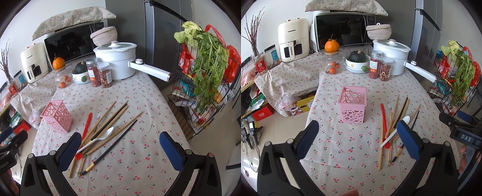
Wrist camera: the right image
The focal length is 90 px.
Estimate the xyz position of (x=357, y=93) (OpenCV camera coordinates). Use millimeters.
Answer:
(1, -4, 298)

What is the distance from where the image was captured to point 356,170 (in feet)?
0.610

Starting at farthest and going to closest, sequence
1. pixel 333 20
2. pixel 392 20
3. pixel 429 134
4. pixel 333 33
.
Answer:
pixel 392 20 > pixel 333 33 > pixel 333 20 > pixel 429 134

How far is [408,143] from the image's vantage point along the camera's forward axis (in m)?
0.074

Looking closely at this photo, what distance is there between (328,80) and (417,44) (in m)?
0.673

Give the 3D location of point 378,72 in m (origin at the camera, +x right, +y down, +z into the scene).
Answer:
(0.112, -0.119, 0.473)

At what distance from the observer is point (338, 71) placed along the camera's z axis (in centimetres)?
53.3

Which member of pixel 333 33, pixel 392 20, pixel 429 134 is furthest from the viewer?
pixel 392 20

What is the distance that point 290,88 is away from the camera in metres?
0.535

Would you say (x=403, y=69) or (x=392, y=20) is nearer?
(x=403, y=69)

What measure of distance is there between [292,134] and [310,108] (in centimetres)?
26.2

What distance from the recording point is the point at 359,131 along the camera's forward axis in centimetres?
28.0

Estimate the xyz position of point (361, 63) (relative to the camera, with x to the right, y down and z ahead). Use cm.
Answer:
(2.3, -16.7, 46.6)

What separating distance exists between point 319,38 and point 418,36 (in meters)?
0.684

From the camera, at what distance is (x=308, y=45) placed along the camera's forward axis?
1.729 feet

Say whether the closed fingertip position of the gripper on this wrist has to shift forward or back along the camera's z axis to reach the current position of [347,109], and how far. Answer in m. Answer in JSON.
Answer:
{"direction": "forward", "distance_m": 0.123}

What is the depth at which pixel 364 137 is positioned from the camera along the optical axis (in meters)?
0.264

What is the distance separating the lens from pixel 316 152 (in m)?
0.216

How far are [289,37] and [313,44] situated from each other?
0.635 feet

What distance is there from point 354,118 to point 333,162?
15.1 cm

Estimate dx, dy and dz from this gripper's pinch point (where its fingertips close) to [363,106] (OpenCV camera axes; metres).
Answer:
(0.016, -0.004, 0.108)

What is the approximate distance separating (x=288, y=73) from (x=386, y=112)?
0.635 meters

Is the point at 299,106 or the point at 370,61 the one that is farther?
the point at 299,106

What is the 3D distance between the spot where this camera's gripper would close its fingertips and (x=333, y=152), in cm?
17.5

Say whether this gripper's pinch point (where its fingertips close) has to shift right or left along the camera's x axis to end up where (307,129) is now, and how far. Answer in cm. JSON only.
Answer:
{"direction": "left", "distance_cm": 5.1}

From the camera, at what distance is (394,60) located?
0.436 metres

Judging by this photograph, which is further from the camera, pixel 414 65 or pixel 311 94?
pixel 311 94
